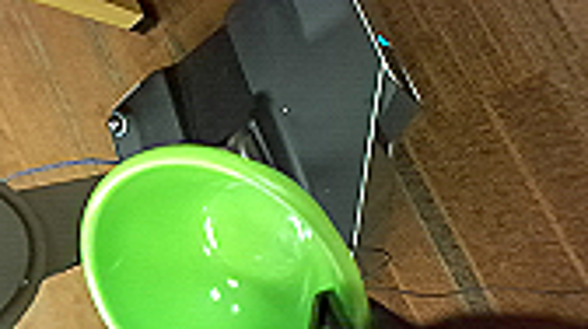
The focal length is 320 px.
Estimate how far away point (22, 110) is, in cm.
150.2
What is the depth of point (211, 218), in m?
0.170
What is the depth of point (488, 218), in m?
0.705
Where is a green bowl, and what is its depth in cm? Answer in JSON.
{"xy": [211, 246], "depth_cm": 17.3}
